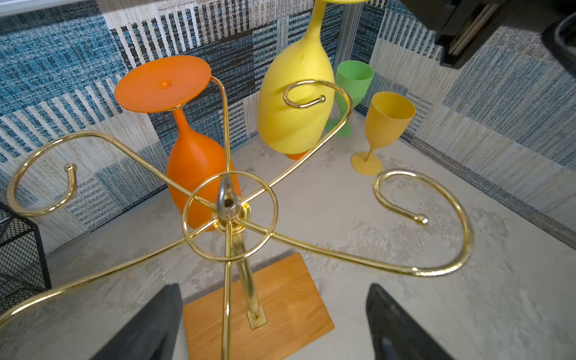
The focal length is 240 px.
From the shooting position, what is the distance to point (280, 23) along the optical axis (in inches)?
19.90

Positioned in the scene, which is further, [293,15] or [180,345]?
[293,15]

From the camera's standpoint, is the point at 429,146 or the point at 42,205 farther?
the point at 429,146

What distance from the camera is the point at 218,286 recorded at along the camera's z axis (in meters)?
0.422

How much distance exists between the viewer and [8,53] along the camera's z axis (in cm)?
25.2

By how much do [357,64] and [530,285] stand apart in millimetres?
517

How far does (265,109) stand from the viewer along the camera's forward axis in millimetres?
233

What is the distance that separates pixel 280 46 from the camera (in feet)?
1.792

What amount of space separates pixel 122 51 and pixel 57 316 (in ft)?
1.365

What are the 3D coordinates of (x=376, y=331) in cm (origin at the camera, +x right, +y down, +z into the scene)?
(3.3, 5.4, 9.7)

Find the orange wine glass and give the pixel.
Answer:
(195, 178)

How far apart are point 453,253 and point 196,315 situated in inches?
19.01

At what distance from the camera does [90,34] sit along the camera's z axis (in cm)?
29.6

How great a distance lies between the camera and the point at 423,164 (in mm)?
616

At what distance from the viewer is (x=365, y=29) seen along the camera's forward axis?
2.075 feet

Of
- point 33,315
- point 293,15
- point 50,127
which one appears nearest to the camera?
point 50,127

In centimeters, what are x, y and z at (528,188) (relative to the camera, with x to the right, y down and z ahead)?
(52.8, 1.6, 56.5)

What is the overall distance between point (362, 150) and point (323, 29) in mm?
317
